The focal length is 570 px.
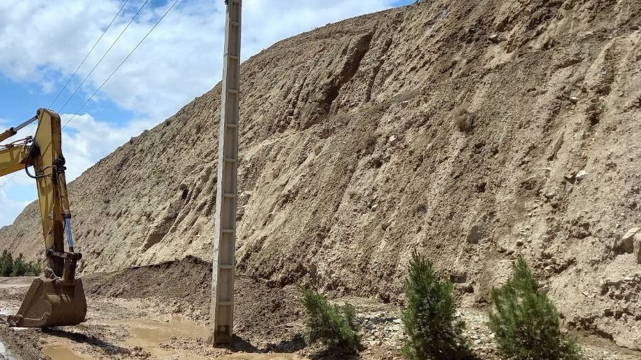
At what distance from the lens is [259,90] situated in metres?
29.9

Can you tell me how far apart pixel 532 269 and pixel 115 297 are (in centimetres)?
1724

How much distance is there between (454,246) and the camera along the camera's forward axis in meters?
12.0

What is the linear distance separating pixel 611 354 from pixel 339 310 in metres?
4.63

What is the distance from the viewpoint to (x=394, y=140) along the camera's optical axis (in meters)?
16.4

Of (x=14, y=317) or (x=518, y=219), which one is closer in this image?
(x=518, y=219)

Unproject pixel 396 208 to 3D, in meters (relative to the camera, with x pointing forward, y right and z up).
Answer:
(14.33, 1.89, -0.72)

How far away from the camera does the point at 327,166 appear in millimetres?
18436

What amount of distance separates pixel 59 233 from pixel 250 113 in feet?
55.1

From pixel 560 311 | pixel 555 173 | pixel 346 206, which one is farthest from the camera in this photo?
pixel 346 206

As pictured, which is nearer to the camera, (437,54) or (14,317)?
(14,317)

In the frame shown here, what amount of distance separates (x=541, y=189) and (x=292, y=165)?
11057 mm

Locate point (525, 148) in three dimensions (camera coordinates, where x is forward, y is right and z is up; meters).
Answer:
(12.25, 4.35, 0.66)

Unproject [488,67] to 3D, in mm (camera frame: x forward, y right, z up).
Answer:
(15476, 4495, 3010)

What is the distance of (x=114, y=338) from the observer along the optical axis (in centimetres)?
1297

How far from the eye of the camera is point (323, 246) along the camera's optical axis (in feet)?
51.0

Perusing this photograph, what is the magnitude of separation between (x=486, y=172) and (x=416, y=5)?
11.5 metres

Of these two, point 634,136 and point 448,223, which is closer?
point 634,136

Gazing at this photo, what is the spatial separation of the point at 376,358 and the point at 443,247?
3349mm

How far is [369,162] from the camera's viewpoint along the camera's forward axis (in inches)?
655

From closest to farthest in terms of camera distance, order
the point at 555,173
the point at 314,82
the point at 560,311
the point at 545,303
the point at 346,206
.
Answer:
the point at 545,303, the point at 560,311, the point at 555,173, the point at 346,206, the point at 314,82

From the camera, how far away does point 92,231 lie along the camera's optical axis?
35996 millimetres

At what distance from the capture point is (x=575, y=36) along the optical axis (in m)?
13.5
